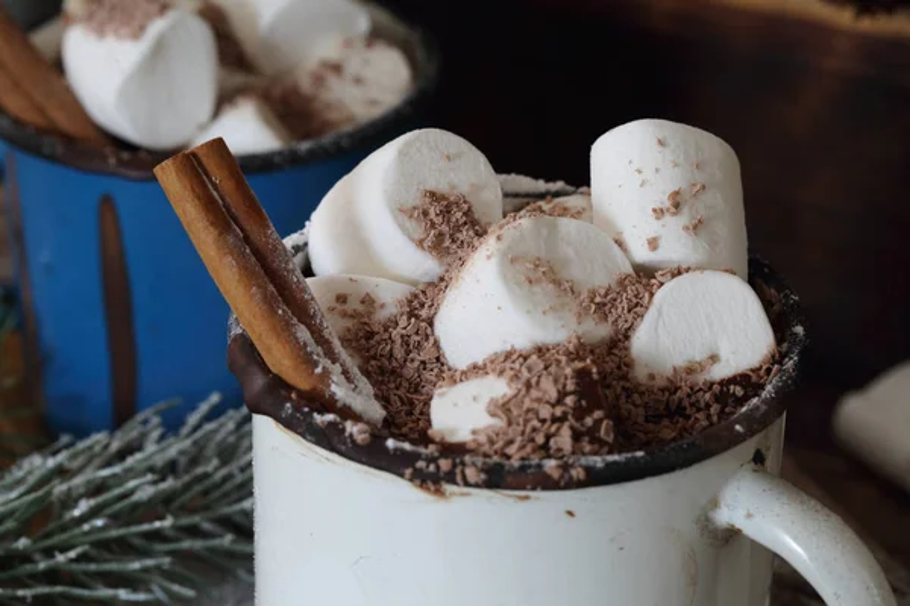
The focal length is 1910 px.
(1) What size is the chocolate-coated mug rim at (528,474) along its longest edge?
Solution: Approximately 75 millimeters
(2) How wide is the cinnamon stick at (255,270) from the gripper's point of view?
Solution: Approximately 12 millimeters
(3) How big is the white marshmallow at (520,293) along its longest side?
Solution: Approximately 30 millimeters
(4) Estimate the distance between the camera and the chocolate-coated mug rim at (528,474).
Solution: Approximately 265 millimeters
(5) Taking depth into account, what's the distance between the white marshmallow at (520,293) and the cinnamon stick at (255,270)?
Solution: Approximately 40 millimeters
